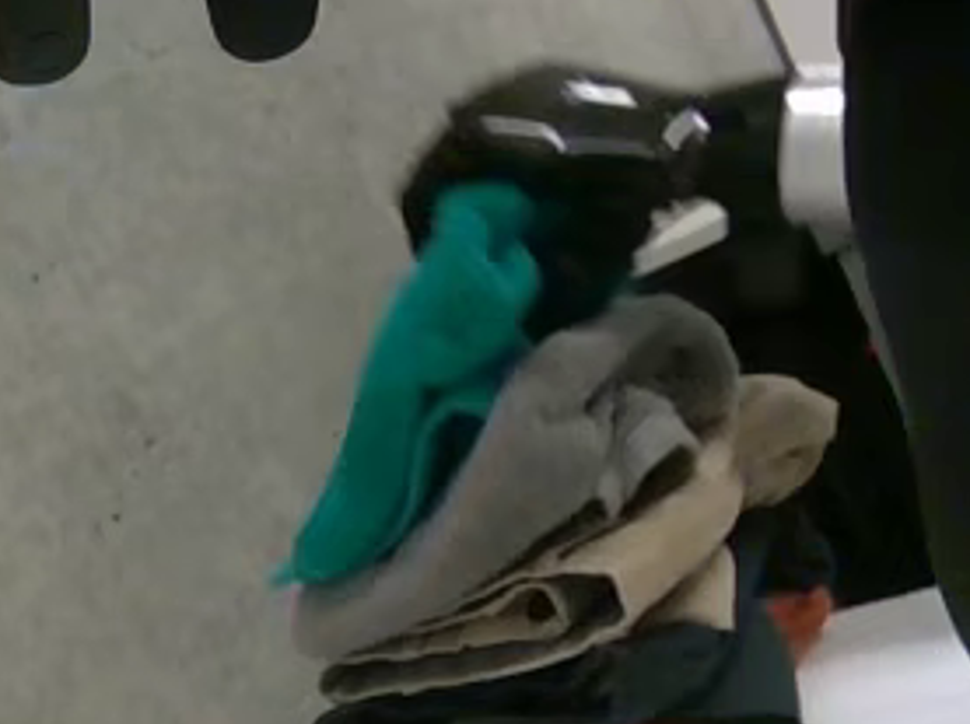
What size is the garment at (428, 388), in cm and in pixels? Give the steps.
Physical size ≈ 19.6 cm
Edge pixels: (336, 578), (523, 194)
Size in the image = √((523 - 336)² + (578 - 194)²) = 427 px
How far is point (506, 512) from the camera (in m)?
0.584
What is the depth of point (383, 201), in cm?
136.2
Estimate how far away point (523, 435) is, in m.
0.563
